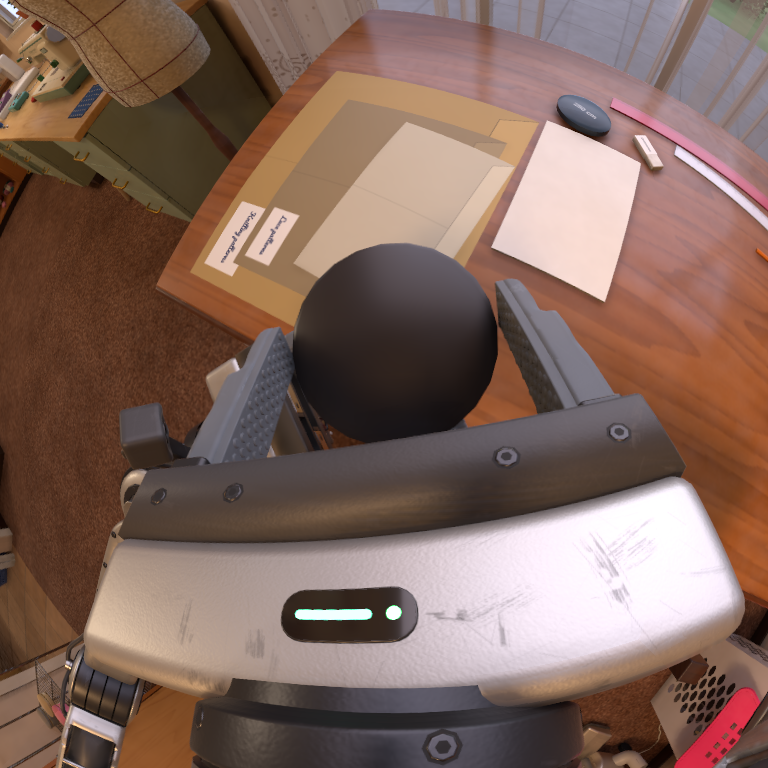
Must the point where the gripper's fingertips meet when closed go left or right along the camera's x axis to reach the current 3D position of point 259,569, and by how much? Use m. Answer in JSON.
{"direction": "left", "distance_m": 0.021}

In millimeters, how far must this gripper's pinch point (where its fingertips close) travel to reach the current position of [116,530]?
260

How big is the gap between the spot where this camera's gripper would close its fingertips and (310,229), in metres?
0.370

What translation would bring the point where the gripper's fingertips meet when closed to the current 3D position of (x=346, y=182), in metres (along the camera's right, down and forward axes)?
(-0.053, -0.248, 0.309)

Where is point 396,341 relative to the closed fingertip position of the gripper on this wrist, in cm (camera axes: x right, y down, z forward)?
(0.3, 0.8, -0.5)

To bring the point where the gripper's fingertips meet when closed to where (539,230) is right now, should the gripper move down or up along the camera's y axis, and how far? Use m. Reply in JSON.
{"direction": "up", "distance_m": 0.161}

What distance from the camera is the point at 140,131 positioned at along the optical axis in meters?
0.830

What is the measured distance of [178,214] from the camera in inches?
49.64

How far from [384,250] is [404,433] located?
7.5 centimetres

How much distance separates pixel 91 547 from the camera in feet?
4.537

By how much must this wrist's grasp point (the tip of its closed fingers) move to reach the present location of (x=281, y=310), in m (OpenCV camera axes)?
(-0.130, -0.068, 0.304)

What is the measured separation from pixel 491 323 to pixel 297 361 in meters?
0.079

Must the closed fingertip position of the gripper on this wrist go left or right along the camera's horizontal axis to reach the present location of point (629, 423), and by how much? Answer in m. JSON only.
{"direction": "right", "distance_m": 0.041}

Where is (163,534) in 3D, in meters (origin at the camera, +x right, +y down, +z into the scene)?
(-0.043, 0.029, 0.061)

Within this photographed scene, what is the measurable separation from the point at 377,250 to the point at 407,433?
0.249ft

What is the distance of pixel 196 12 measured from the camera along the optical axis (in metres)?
0.678

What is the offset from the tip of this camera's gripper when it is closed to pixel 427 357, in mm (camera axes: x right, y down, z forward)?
(15, 14, -8)

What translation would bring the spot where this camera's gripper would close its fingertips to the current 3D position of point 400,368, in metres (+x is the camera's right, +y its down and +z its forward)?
(0.004, 0.019, -0.006)

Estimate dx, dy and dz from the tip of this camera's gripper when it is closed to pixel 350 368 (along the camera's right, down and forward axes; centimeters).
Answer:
(-1.5, 1.8, -0.3)

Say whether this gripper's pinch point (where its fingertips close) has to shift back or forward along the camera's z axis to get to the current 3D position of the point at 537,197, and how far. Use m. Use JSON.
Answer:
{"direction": "forward", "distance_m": 0.258}
